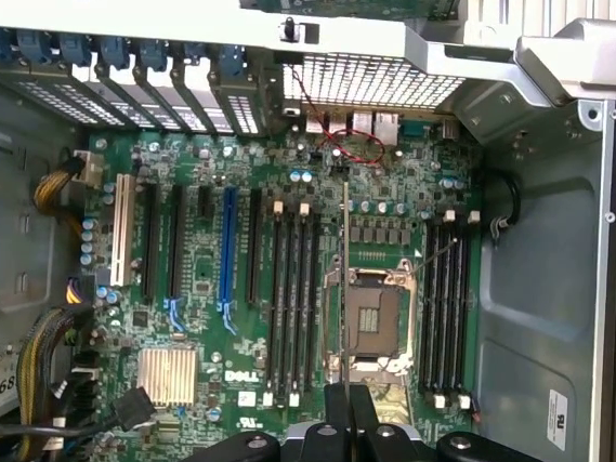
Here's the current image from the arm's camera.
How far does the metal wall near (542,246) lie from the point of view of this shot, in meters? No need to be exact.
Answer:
0.27
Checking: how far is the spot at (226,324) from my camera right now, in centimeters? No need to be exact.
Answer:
33
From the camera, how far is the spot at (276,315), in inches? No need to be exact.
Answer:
14
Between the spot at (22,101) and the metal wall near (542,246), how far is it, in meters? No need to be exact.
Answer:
0.34
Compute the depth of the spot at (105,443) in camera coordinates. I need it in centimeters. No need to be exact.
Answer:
33
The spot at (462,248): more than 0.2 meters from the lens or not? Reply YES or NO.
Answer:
YES
